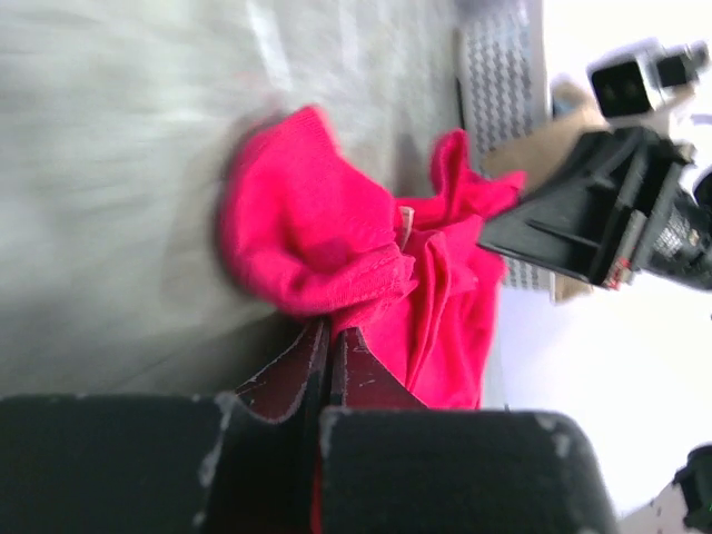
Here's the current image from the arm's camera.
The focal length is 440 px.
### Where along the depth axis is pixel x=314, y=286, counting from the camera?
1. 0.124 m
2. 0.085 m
1

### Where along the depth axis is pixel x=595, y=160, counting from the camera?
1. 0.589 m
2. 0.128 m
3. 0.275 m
3

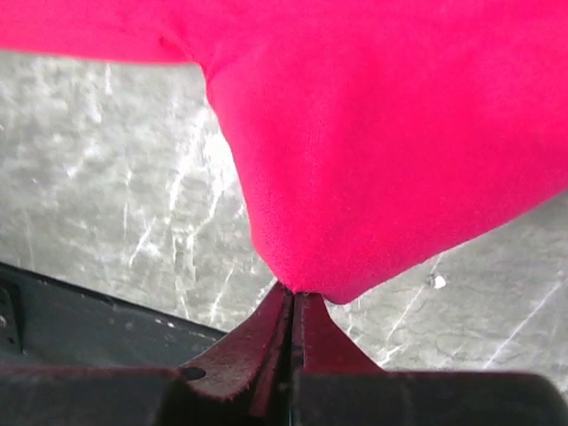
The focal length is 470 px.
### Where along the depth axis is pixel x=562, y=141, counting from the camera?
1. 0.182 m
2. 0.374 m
1

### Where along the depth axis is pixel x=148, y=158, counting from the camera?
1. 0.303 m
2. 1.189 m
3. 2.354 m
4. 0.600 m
1

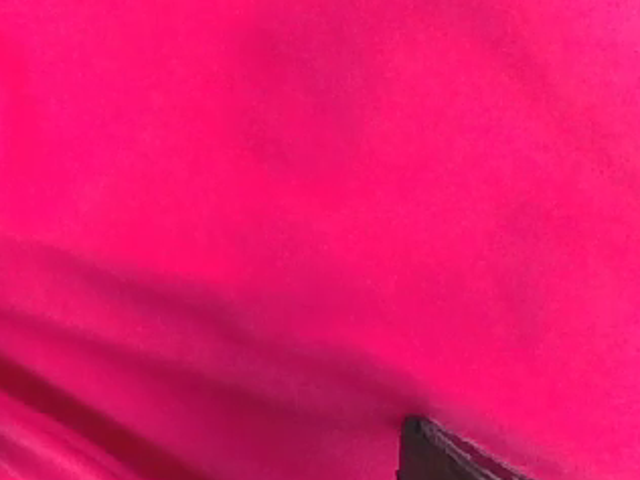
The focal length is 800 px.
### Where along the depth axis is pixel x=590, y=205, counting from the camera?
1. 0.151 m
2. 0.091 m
1

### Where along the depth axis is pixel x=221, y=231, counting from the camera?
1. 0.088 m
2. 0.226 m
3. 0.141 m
3

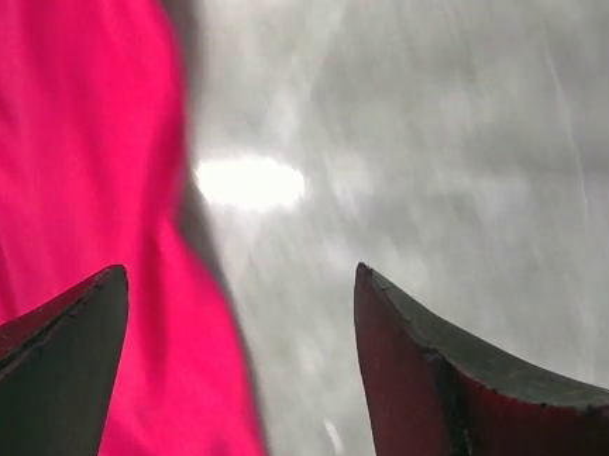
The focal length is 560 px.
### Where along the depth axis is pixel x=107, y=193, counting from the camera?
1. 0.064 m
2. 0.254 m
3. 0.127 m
2

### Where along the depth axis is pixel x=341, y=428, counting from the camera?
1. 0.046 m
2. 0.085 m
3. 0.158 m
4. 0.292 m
4

